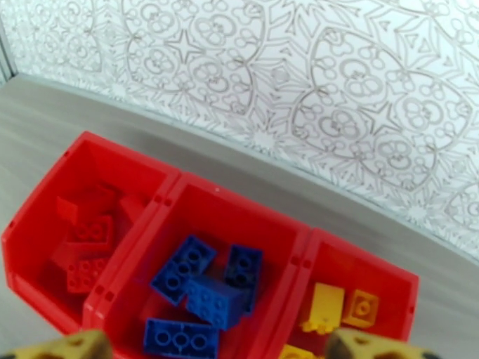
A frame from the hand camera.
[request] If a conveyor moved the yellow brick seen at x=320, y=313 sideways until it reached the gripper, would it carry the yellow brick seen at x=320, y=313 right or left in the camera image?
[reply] left
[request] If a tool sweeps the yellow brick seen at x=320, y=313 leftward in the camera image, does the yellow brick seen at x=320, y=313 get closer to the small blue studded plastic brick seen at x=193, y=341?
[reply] yes
